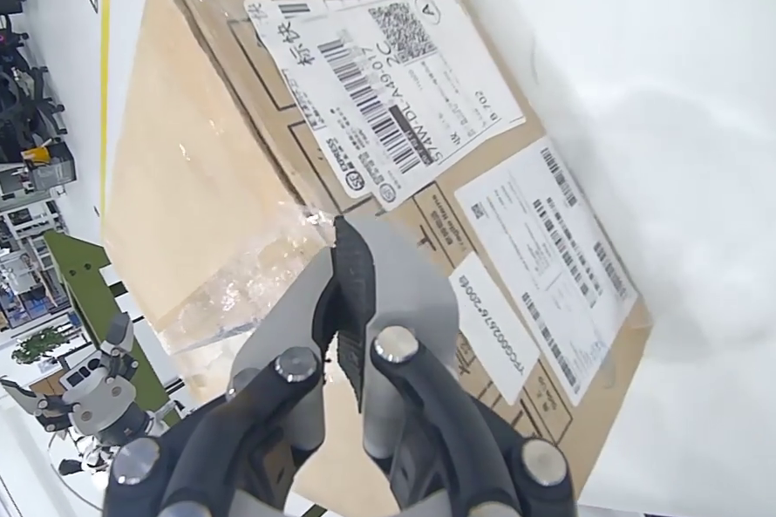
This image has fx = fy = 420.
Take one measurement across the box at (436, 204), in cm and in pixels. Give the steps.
Physical span ≈ 25.2 cm
Edges: (122, 129), (611, 247)
Span in pixels = √((611 - 122)² + (247 - 129)²) = 503 px
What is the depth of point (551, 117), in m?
0.22
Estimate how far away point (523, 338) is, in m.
0.15
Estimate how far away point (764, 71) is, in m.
0.15
